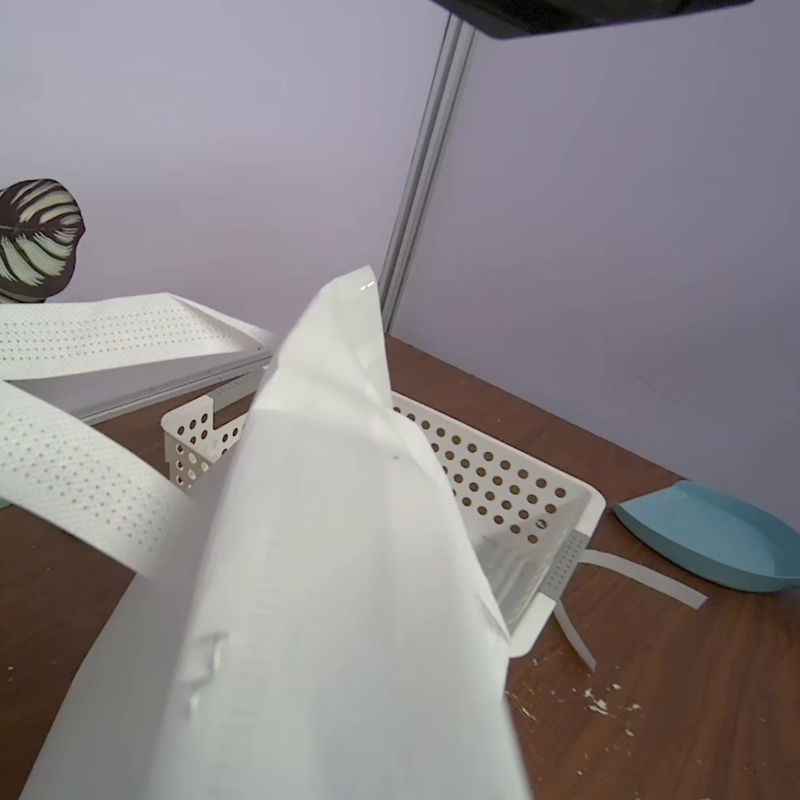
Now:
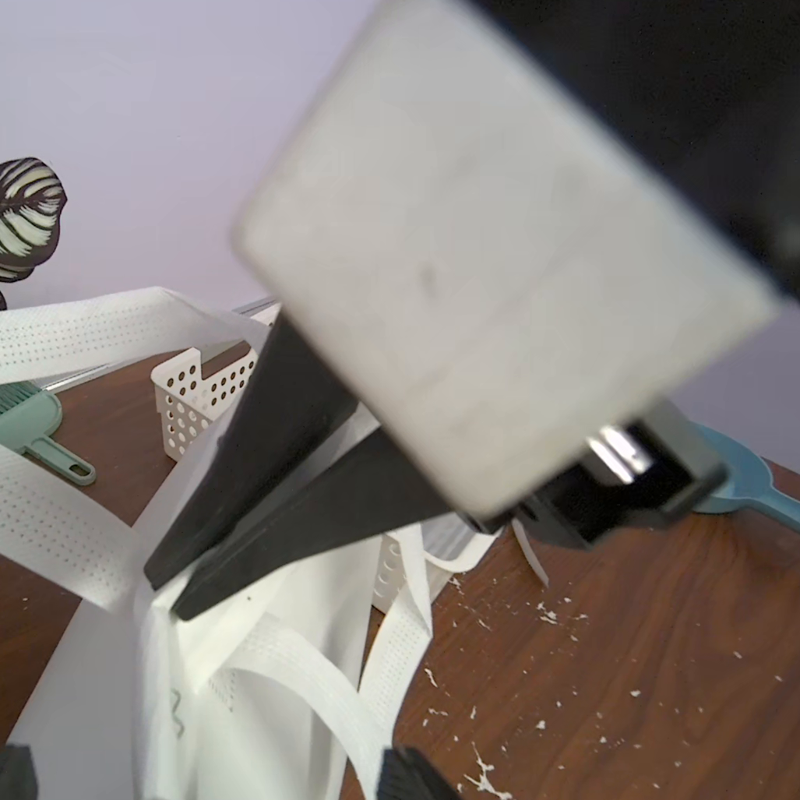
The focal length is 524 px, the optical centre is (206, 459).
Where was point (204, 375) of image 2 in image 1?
[216, 425]
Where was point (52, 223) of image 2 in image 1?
[68, 254]
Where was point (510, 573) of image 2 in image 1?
[550, 654]
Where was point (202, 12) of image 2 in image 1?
[224, 61]
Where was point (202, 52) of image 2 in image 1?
[223, 100]
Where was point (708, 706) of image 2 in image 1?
out of view
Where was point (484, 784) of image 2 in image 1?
out of view
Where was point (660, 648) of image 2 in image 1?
[725, 748]
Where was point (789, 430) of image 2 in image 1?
out of view
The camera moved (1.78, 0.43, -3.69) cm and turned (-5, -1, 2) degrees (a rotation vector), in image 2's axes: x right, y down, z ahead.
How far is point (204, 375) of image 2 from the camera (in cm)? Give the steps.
Match in image 1: (216, 425)
Lens distortion: small
With the camera's turn undone = (216, 425) rotated by (5, 1, -2) degrees = (223, 378)
Parallax in x = 223 - 204 = 19 px
Pixels from centre = 223 - 206 = 17 px
Depth = (focal length × move right - pixels from centre × move ahead) / parallax = (524 × 1.78 - 17 × (-3.69)) / 19 = (932.72 - (-62.73)) / 19 = 995.45 / 19 = 52.4 cm
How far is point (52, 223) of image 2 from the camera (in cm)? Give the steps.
Match in image 1: (68, 254)
Lens distortion: small, but non-square pixels can throw off triangulation
Estimated depth ≈ 32.3 cm
